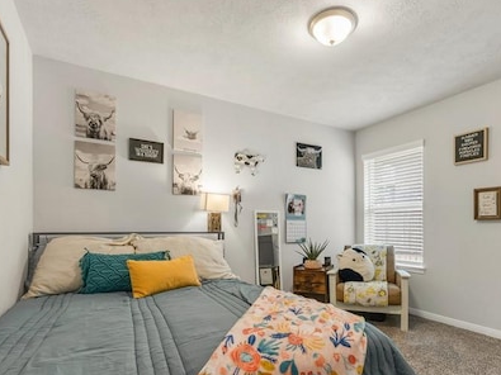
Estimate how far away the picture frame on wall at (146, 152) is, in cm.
294.9
